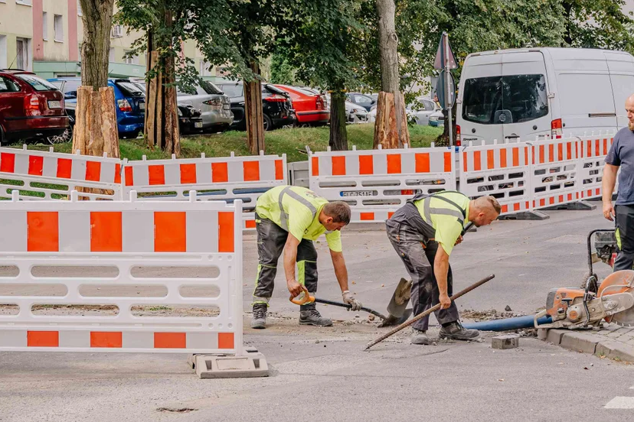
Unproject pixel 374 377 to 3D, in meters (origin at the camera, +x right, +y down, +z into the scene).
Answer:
(0.38, 1.08, 7.30)

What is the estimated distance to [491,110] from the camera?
70.5ft

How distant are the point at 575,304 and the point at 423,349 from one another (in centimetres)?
125

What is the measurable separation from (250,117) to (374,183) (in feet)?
31.3

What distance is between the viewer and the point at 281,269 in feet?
44.4

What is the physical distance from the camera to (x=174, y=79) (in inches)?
964

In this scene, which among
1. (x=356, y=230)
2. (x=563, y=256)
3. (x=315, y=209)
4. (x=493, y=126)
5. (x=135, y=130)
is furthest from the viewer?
(x=135, y=130)

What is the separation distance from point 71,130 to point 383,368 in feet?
64.0

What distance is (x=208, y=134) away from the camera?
97.1 ft

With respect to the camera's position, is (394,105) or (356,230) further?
(394,105)

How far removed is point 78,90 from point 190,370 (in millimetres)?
11289

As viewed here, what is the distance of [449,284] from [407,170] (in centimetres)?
903

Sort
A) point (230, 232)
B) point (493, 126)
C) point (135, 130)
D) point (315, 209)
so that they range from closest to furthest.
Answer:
point (230, 232), point (315, 209), point (493, 126), point (135, 130)

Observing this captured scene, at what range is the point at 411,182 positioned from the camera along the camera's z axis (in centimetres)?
1809

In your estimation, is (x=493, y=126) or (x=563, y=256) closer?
(x=563, y=256)

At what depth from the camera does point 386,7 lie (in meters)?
24.1

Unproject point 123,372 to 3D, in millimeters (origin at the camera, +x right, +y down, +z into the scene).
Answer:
(-1319, 1105, 7649)

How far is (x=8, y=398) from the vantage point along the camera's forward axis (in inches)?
267

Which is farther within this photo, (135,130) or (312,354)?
(135,130)

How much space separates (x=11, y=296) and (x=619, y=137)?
5.09 metres

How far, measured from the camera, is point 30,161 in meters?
17.9

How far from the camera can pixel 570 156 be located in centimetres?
1999

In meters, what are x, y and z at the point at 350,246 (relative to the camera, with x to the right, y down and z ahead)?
(0.47, 0.50, 15.74)
